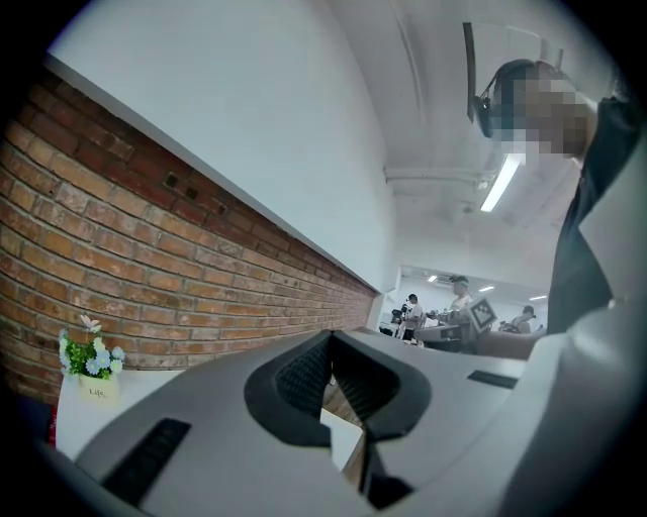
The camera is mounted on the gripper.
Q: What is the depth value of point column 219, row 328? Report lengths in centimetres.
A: approx. 52.1 cm
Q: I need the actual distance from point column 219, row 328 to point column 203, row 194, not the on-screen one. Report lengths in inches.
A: approx. 20.4 in
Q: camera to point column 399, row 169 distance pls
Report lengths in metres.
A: approx. 1.617 m
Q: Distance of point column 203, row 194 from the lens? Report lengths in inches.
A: approx. 16.2 in
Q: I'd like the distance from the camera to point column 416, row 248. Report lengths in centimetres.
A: approx. 301.2 cm
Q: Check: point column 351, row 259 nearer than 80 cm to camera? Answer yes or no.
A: no
